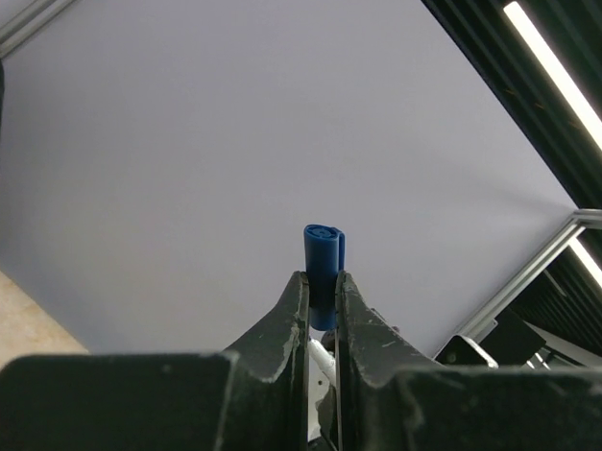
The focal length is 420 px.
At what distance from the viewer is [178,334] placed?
0.85m

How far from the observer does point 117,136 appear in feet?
2.64

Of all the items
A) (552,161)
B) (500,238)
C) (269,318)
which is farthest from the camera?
(552,161)

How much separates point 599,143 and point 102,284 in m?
2.63

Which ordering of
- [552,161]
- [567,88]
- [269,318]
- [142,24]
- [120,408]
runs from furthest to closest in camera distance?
[552,161]
[567,88]
[142,24]
[269,318]
[120,408]

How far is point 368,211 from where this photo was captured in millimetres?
871

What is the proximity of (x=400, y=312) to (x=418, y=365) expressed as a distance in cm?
85.7

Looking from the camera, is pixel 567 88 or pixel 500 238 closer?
pixel 500 238

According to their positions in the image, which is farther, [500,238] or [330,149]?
[500,238]

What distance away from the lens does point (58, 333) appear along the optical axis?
723 mm

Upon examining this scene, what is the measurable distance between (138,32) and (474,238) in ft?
2.64

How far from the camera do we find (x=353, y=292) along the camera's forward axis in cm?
13.0

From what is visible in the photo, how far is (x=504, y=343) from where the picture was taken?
1.00m

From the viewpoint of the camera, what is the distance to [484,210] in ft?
2.95

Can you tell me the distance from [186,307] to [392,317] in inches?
17.05

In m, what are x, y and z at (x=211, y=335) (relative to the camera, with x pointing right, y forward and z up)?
(-0.181, 0.855, -0.224)

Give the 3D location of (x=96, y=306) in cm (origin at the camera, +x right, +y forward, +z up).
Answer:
(-39.7, 82.4, -15.8)

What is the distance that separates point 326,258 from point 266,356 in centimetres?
5.7

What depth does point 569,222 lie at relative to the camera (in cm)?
91.9

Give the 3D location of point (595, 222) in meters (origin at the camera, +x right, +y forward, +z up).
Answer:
(0.642, 0.863, 0.007)

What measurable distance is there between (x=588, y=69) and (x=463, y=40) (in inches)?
34.22

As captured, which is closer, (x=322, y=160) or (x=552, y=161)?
(x=322, y=160)

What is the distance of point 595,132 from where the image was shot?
225.4cm
